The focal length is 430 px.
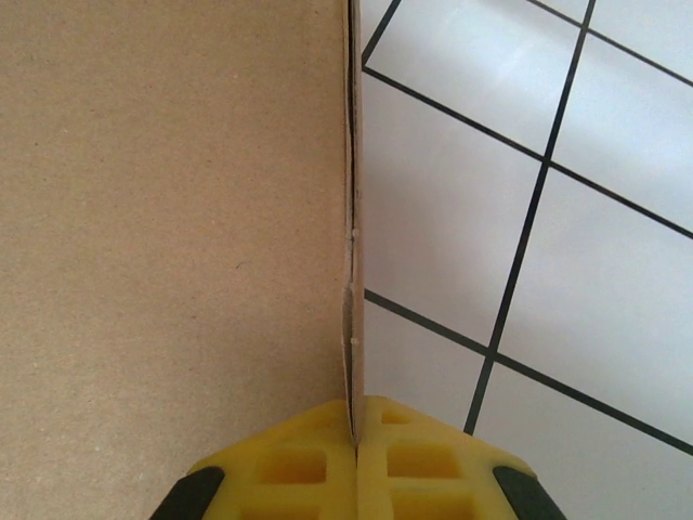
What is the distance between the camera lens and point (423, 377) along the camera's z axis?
15.9 centimetres

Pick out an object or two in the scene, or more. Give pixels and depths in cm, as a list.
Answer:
- cardboard [162, 217]: 12.4 cm

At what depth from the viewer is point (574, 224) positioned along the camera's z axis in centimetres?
19.5

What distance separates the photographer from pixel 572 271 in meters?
0.187

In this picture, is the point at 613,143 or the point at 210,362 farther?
the point at 613,143

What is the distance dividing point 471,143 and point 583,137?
6.4cm

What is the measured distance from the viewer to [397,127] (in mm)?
193

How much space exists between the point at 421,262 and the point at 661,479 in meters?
0.125

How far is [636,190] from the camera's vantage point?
21.0 cm

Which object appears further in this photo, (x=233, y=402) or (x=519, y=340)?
(x=519, y=340)

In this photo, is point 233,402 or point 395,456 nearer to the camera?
point 395,456

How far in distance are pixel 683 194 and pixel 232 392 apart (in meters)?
0.236

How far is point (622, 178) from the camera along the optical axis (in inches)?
8.28

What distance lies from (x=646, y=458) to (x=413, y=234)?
127mm

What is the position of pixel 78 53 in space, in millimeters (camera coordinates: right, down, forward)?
(-82, -65, 130)

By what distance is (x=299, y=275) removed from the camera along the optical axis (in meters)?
0.125

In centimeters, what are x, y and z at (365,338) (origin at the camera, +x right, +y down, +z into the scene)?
(0.7, 2.8, 15.9)

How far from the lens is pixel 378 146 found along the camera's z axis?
0.616 feet
